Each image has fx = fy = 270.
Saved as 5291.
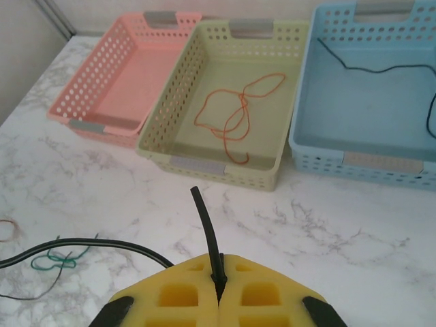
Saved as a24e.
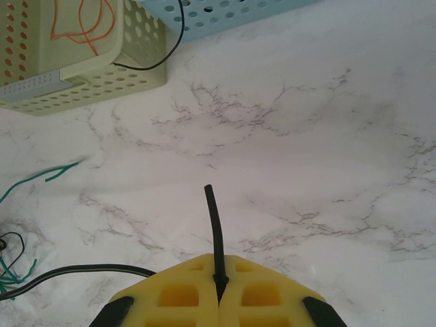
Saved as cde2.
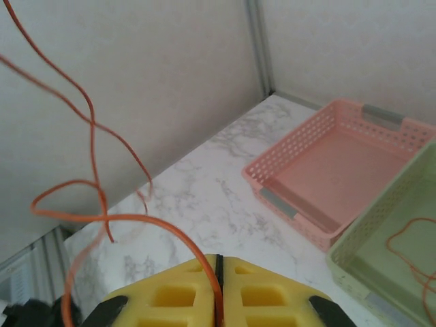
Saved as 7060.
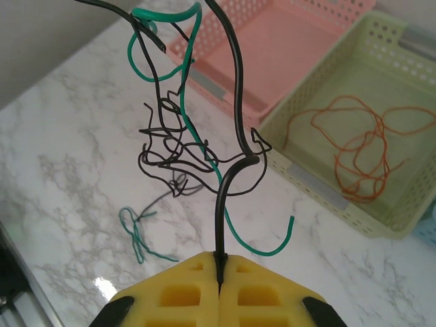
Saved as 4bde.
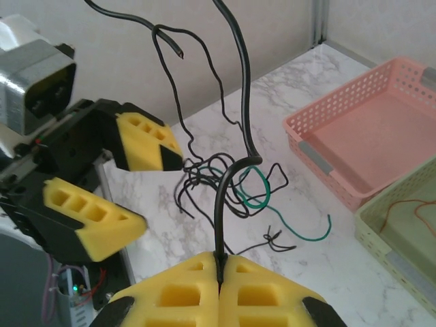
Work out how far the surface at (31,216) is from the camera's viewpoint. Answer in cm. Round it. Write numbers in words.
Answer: fifteen centimetres
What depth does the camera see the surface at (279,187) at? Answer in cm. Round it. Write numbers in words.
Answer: fifty-three centimetres
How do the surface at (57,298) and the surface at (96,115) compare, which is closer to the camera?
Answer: the surface at (96,115)
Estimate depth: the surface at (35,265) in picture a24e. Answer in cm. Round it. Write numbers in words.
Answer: thirty-two centimetres
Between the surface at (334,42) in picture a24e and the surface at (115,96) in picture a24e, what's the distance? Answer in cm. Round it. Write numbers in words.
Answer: twenty-three centimetres
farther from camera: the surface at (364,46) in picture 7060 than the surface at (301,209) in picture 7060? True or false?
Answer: true
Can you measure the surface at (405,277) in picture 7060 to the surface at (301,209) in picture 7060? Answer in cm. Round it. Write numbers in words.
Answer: fifteen centimetres
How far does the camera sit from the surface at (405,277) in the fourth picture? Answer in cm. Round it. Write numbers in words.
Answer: thirty-four centimetres
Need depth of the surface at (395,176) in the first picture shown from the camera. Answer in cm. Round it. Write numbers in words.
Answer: thirty-three centimetres
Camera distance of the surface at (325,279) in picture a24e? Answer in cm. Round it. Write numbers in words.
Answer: twenty-one centimetres
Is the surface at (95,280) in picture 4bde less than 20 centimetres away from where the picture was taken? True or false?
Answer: false
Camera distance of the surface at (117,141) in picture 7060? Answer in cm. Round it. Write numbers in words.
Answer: forty-eight centimetres
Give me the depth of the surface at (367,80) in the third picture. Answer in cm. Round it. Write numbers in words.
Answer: fifty-eight centimetres
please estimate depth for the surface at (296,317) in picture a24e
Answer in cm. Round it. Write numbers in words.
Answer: six centimetres
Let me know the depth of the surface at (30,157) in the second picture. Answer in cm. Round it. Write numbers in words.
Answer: thirty-five centimetres
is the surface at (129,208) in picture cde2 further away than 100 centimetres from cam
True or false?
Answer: false
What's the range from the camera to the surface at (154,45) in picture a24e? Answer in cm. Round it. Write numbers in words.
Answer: twenty-six centimetres
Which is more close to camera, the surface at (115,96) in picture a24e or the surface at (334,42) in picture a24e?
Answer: the surface at (334,42) in picture a24e
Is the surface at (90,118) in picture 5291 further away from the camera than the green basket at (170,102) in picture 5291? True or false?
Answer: true
